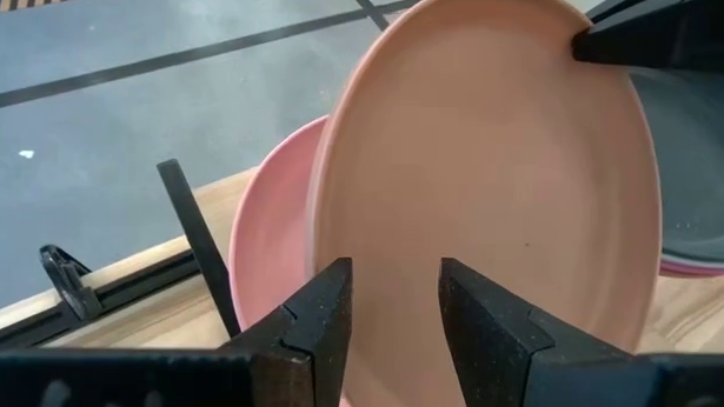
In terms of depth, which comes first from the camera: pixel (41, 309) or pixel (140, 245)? Out of pixel (41, 309) and pixel (140, 245), closest to the camera is pixel (41, 309).
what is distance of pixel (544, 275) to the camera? The camera sees pixel (544, 275) at a depth of 17.7 centimetres.
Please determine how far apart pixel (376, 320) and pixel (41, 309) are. Pixel (41, 309) lies at a distance from pixel (376, 320) of about 33.2 centimetres.
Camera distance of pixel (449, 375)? From the lens, pixel (449, 375) is about 13.9 centimetres away.
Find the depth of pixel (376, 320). From the look of it, pixel (376, 320) is 12.5 centimetres from the camera.
